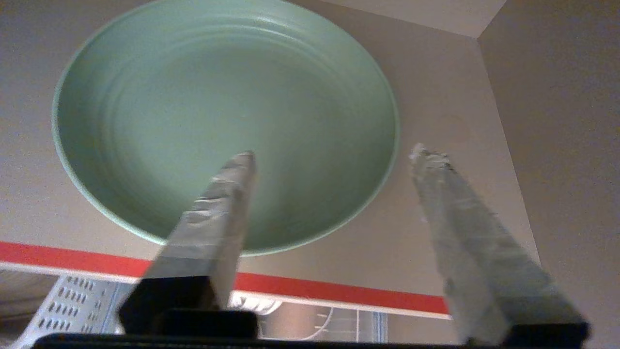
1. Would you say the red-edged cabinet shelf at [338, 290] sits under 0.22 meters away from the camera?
yes
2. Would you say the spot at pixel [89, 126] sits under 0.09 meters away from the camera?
no
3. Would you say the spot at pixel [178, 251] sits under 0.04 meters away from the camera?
no
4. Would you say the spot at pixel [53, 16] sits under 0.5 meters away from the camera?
yes
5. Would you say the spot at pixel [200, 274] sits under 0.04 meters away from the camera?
no
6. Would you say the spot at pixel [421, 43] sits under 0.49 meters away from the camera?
yes
